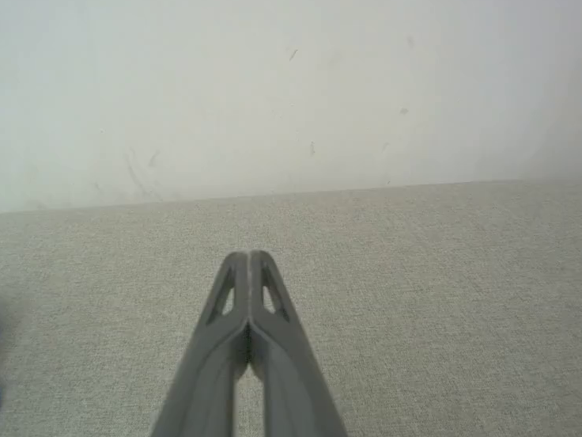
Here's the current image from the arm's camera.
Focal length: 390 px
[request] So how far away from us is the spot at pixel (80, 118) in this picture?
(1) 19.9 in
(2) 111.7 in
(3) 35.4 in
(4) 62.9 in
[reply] (1)
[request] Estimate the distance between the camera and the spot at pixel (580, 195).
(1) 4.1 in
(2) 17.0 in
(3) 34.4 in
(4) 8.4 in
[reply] (2)
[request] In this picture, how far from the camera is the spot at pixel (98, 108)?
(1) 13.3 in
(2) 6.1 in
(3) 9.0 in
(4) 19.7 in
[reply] (4)
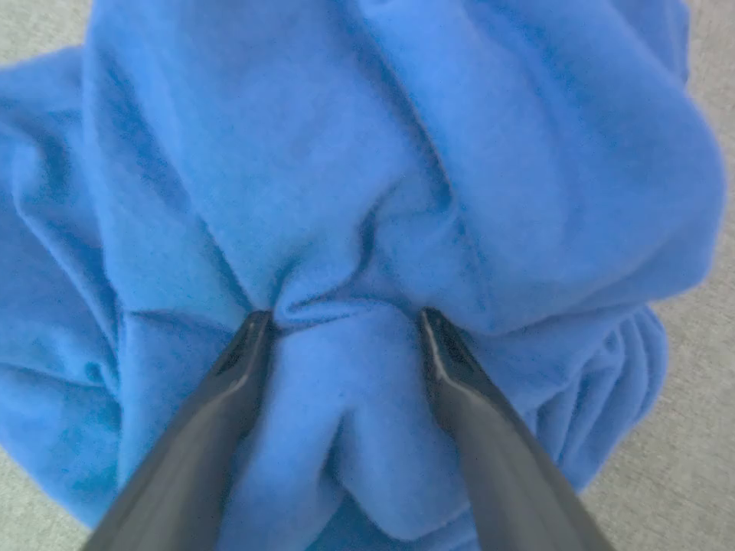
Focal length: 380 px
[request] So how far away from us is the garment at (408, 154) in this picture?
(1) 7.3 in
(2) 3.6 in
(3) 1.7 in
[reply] (2)
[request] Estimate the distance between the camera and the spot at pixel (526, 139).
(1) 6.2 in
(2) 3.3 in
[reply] (2)
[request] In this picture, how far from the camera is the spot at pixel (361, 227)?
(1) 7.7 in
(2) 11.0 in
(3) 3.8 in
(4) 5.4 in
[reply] (3)
